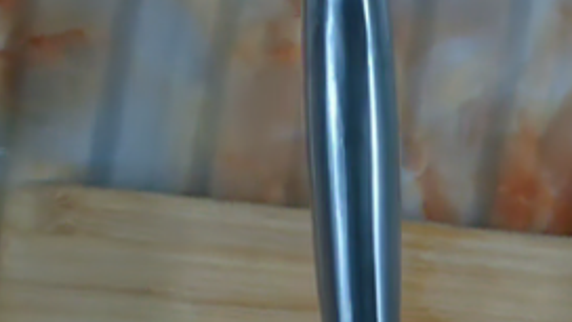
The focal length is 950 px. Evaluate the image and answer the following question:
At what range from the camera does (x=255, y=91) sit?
15.78 inches

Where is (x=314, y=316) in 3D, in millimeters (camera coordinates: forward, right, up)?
(381, 11, -63)

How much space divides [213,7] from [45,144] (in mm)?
89

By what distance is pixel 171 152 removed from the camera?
40.1 centimetres

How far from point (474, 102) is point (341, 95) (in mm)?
246

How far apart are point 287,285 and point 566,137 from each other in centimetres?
13.5

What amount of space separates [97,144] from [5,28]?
59 millimetres

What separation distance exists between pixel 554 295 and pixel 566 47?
106 millimetres

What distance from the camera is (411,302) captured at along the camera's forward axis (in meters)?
0.381

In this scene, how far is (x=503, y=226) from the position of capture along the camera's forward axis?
15.67 inches

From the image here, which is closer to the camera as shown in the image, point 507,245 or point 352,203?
point 352,203

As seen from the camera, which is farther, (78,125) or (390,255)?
(78,125)

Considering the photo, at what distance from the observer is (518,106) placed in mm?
399

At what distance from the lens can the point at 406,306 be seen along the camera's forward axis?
381 mm

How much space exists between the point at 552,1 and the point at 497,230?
0.102 meters

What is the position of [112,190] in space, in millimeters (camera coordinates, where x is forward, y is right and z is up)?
(385, -68, -12)

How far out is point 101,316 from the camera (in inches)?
15.04

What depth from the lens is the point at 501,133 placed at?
399 mm

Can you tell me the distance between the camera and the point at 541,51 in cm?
39.9

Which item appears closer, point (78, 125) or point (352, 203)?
point (352, 203)

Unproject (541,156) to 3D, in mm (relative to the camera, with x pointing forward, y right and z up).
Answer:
(398, 109, 2)
